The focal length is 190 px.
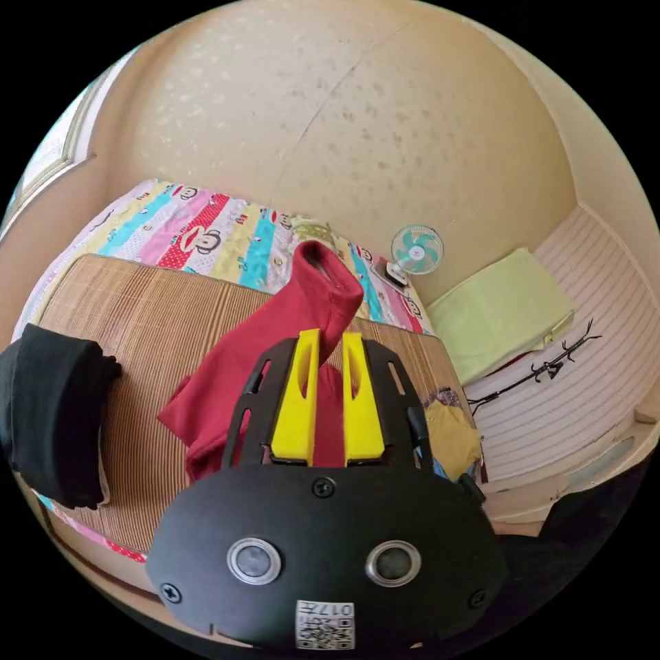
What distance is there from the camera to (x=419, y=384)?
899 millimetres

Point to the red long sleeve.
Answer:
(227, 379)

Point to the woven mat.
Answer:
(138,323)
